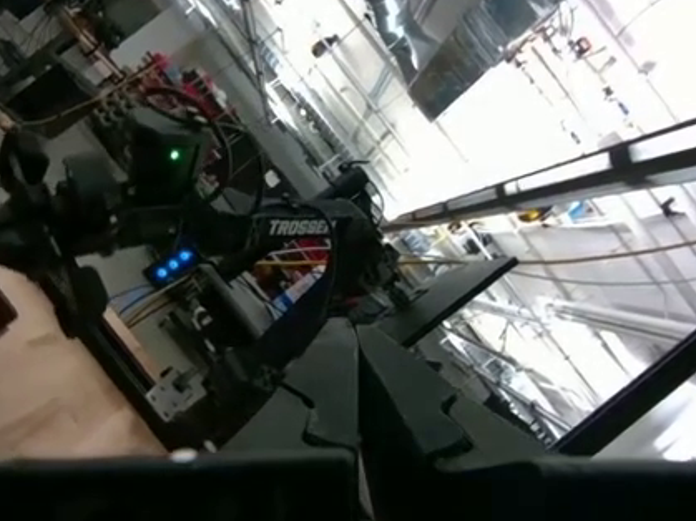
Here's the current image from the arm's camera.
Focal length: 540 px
Which object lies further away from the lens, the spot at pixel [58, 130] or the spot at pixel [352, 90]? Tell me briefly. the spot at pixel [352, 90]
What's the depth to the spot at pixel [321, 2]? Round it. Tell me briefly. Its depth is about 4.1 m.
how far apart the spot at pixel [303, 102] and the spot at pixel [568, 4]
Round it. Tell me briefly. I get 2.2 m.
If you measured straight from the spot at pixel [653, 306] to the spot at pixel [352, 90] with a ruler, what would you get? Round it. Tell me briefly. Just about 2.6 m.
what depth is the spot at pixel [653, 306] at
Round it. Tell me briefly. Approximately 3.3 m.
which is nearer, the spot at pixel [303, 102] or the spot at pixel [568, 4]
Tell me briefly. The spot at pixel [568, 4] sits closer.
how far away is the spot at pixel [509, 374] from the camera in this shot
Round it. Tell me briefly. Estimated at 4.2 m.
